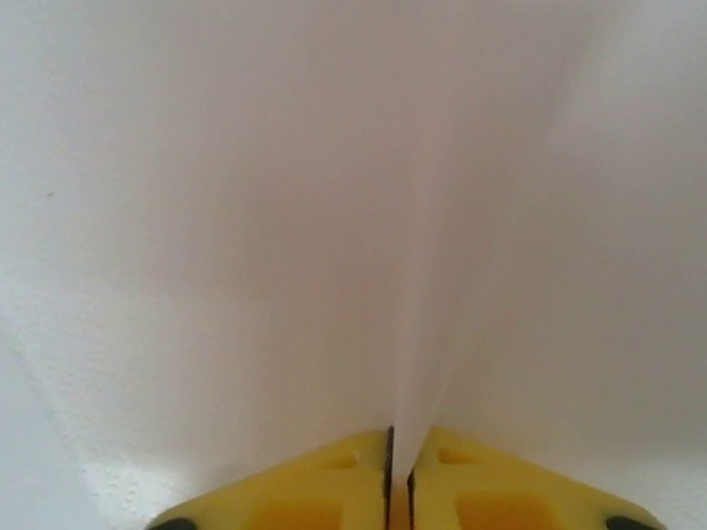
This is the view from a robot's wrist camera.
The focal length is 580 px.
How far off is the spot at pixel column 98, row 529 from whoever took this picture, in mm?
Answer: around 144 mm
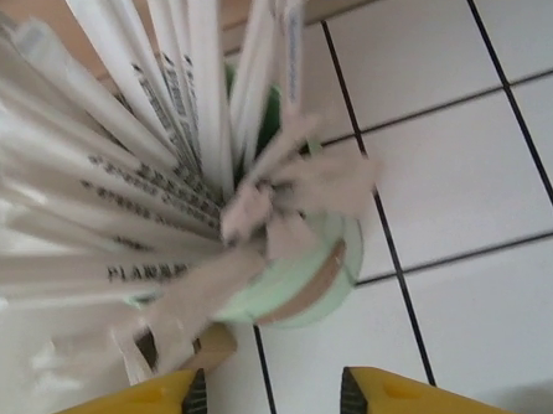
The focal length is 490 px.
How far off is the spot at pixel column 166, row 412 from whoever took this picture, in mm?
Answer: around 72 mm
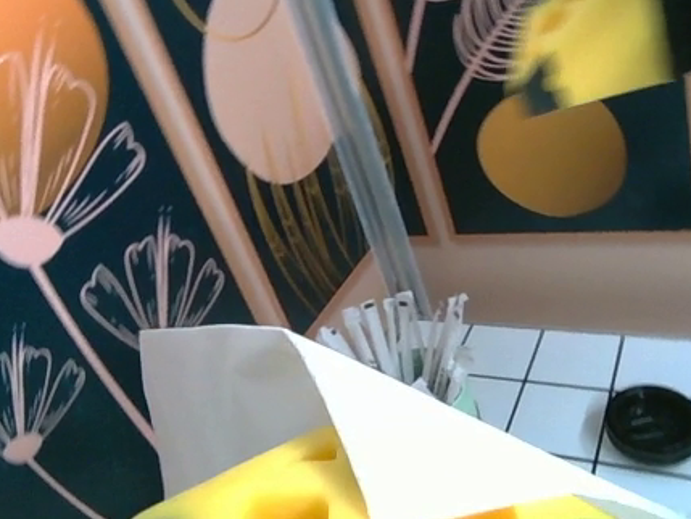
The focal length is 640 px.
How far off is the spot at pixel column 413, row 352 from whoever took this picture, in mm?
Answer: around 635 mm
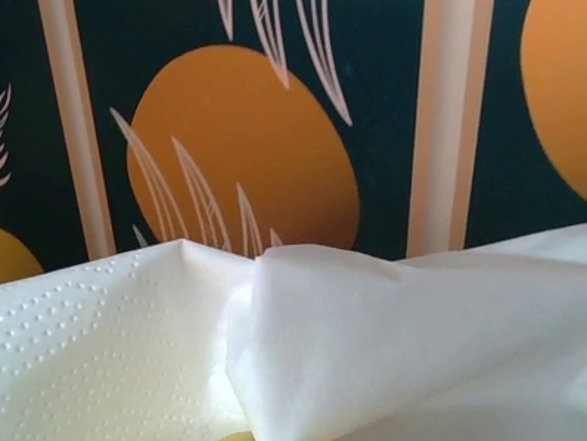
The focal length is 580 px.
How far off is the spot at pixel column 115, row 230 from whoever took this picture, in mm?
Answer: around 600 mm
